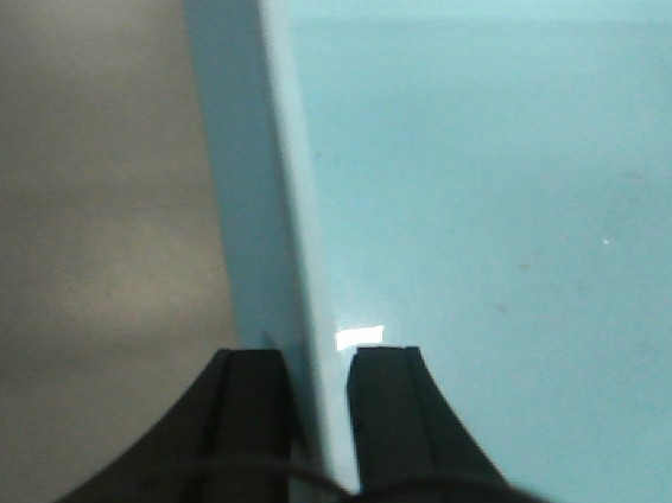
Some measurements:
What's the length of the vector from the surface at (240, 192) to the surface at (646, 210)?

6.4 inches

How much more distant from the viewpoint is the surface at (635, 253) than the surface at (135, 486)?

6.3 inches

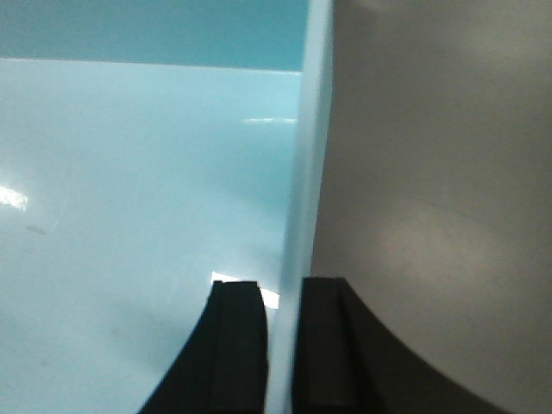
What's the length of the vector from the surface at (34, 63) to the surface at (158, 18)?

3.1 inches

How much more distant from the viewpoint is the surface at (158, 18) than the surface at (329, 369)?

4.8 inches

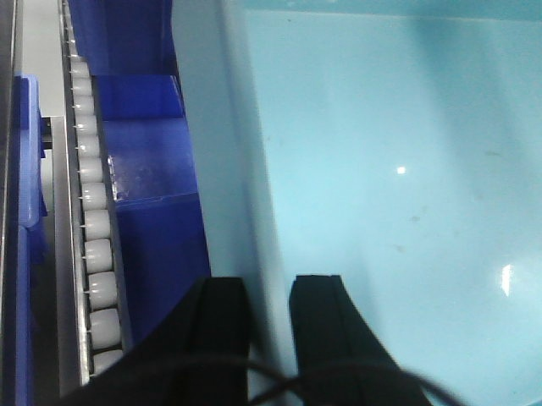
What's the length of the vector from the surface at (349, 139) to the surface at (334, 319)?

5.6 inches

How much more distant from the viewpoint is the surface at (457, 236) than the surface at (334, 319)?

5.3 inches

